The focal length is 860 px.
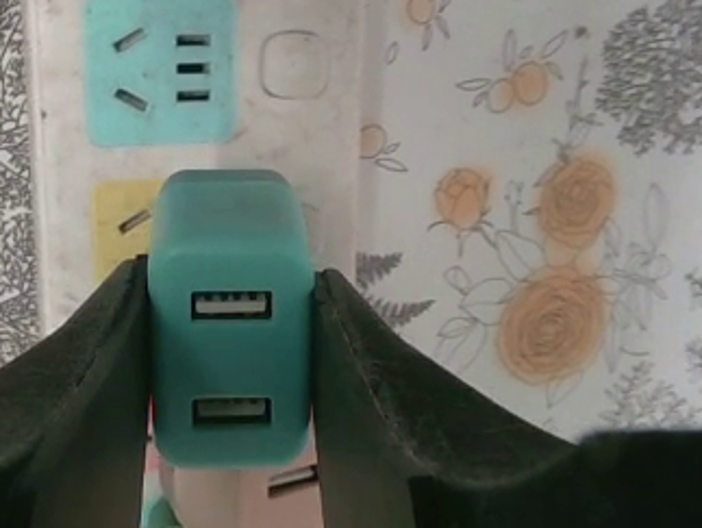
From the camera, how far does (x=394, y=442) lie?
7.6 cm

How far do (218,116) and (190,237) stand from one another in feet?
0.228

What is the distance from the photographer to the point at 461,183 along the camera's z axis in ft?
0.847

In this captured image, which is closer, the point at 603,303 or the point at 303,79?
the point at 303,79

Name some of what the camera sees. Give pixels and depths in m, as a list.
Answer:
- teal cube-shaped plastic plug (231, 342): 0.132 m

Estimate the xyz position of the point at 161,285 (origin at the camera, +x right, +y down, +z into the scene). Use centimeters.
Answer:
(-2.9, 0.3, 12.8)

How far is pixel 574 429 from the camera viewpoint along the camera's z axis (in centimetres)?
30.6

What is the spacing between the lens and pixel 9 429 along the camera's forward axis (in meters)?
0.077

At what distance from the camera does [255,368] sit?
134mm

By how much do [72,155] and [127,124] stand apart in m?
0.014

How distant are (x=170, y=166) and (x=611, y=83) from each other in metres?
0.144

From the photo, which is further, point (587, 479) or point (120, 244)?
point (120, 244)

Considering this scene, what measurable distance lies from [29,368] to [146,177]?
10.2 cm

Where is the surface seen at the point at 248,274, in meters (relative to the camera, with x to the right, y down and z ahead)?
(-0.016, 0.002, 0.130)

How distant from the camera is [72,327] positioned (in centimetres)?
10.9

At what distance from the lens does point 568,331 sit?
29.1 centimetres

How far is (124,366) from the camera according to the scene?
0.097 meters

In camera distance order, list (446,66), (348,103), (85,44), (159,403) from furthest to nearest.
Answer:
(446,66) > (348,103) > (85,44) > (159,403)
